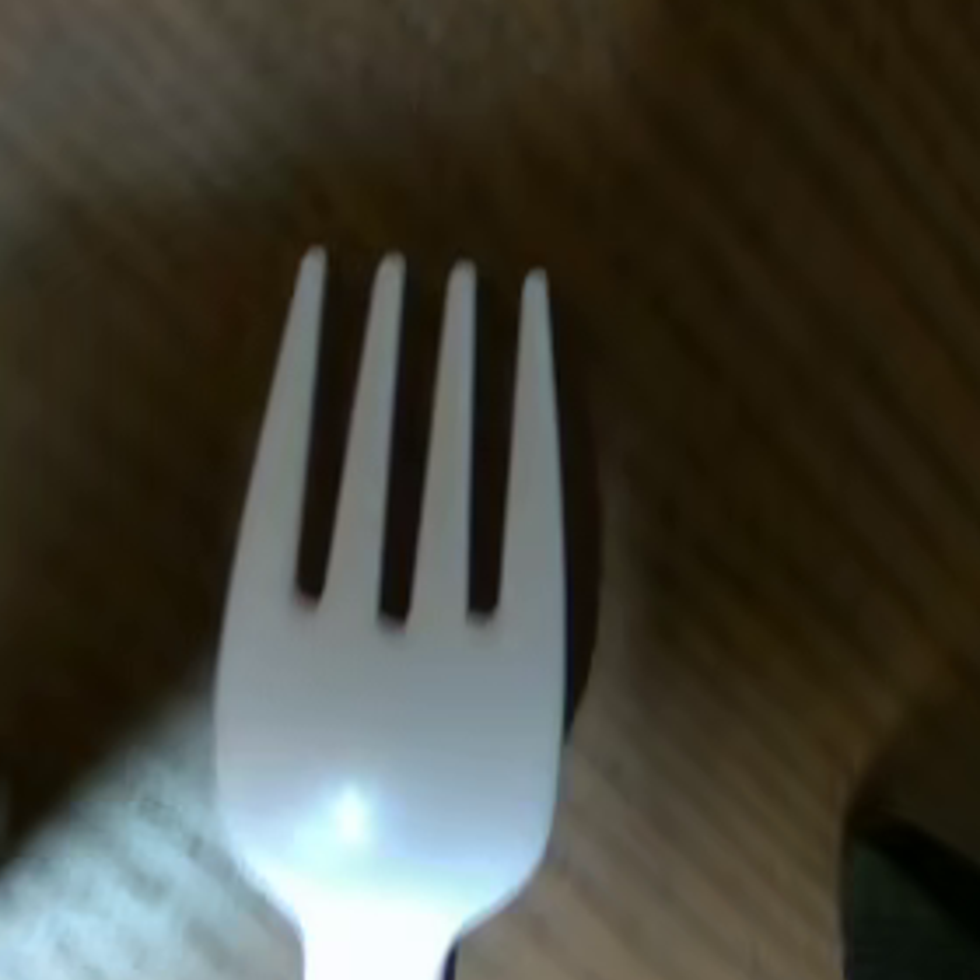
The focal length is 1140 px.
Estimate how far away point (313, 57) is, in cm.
7.6
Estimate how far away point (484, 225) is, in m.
0.079
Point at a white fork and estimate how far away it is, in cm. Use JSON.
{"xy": [386, 736], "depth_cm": 8.2}
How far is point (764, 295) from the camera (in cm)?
8.0
